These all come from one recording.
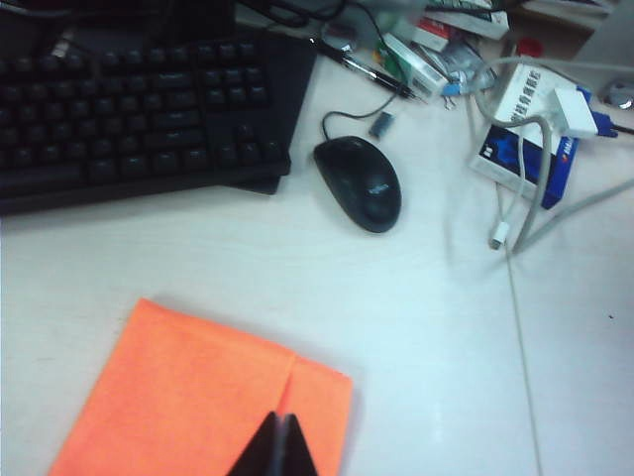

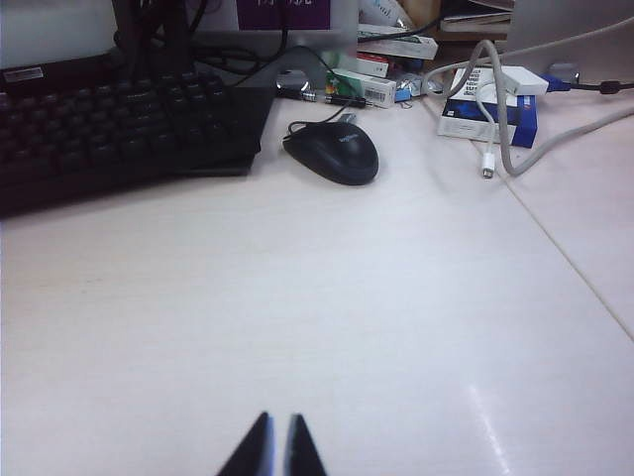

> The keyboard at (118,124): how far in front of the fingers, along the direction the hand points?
33.7 cm.
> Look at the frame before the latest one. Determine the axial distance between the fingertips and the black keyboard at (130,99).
32.8 cm.
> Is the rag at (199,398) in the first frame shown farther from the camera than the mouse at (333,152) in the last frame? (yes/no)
No.
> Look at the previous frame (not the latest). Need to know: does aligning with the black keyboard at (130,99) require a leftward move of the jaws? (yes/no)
Yes.
